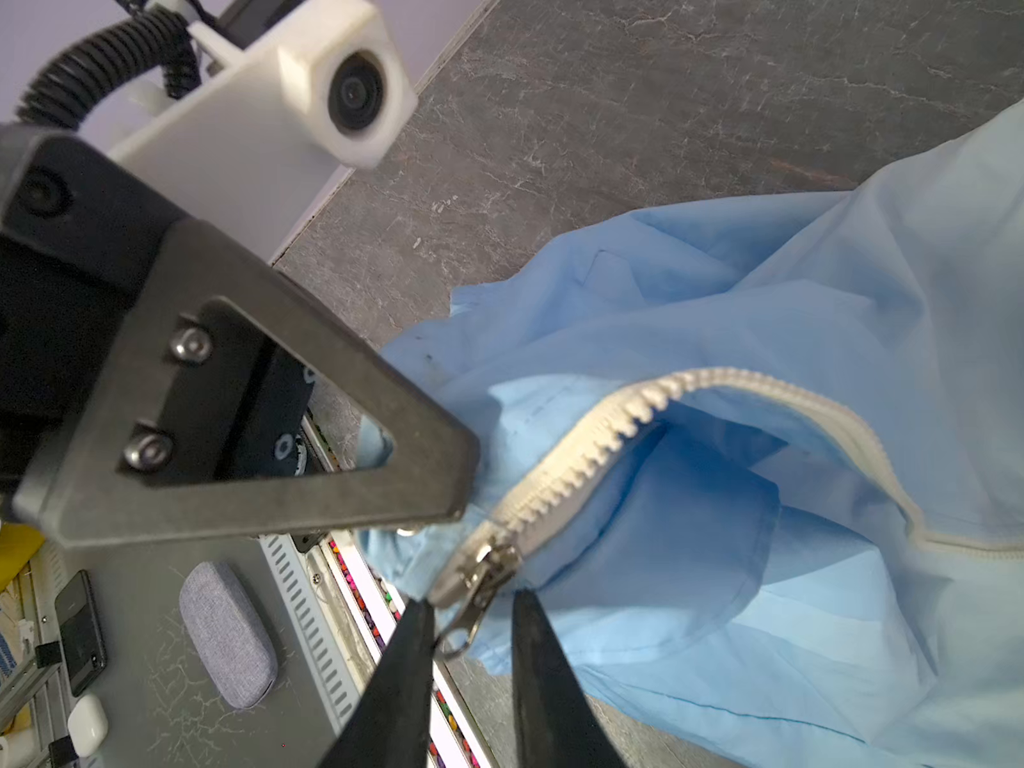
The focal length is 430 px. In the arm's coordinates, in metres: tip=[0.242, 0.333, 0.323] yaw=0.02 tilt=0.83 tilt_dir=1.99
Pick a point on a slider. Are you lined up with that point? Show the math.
Slider: at (482, 565)
Going straight down, the gripper lands at: (467, 616)
Offset right in the picture ≈ 0.008 m
Offset up in the picture ≈ 0.012 m
Picture right, in the arm's axes = (cos(yaw), sin(yaw)) = (cos(0.02), sin(0.02)) = (1.000, 0.020)
Picture up, in the arm's axes = (-sin(yaw), cos(yaw)) = (-0.020, 1.000)
Move = offset right × picture right + offset up × picture up = 0.008 × (1.000, 0.020) + 0.012 × (-0.020, 1.000) = (0.008, 0.012) m
Goal = tip + move = (0.242, 0.333) + (0.008, 0.012) = (0.250, 0.345) m
Distance to move = √(0.008² + 0.012²) = 0.014 m
Lined up (within 0.02 m)? 0.014 < 0.02, so yes
